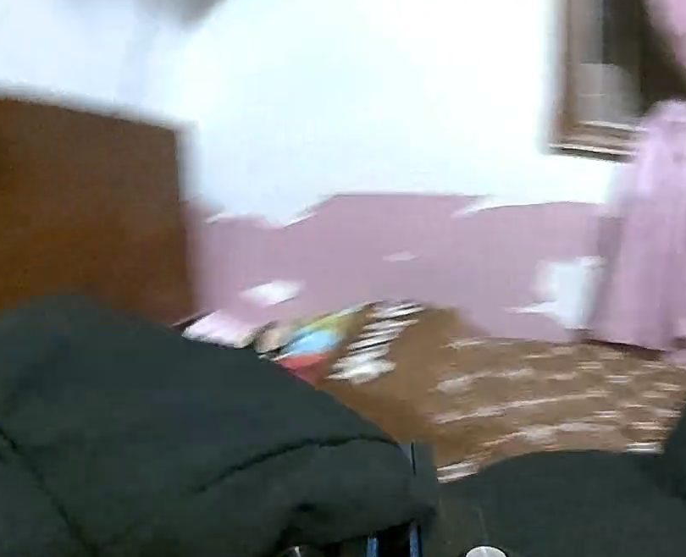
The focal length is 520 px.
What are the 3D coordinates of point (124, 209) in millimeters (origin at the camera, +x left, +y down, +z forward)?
(434, -142, 962)

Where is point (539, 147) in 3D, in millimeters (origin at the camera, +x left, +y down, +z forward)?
(-440, -306, 1101)

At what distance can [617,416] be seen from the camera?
2.230 feet

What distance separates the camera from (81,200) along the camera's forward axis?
0.837 meters

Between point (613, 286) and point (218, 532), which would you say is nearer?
point (218, 532)

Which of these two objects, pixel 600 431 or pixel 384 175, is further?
pixel 384 175

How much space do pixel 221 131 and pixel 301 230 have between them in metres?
0.339

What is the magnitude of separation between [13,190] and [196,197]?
0.593m

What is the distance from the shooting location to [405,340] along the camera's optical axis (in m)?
0.867

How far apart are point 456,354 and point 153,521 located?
2.544 ft

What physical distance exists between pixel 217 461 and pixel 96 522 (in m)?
0.024

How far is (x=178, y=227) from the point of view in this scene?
117.0 cm

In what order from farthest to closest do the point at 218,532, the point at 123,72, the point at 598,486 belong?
1. the point at 123,72
2. the point at 598,486
3. the point at 218,532

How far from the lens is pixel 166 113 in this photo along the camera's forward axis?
46.21 inches

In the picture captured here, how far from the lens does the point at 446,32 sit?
1.118 meters

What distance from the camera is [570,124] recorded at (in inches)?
42.29

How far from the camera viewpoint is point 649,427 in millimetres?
600

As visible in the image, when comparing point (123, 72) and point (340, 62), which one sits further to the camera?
point (340, 62)

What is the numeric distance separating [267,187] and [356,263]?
0.295m

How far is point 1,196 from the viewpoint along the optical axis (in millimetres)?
650

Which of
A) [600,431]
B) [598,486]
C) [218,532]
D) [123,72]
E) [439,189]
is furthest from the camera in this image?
[439,189]

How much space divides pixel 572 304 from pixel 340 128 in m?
0.686

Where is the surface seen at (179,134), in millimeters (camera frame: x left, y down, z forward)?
(389, -344, 1157)
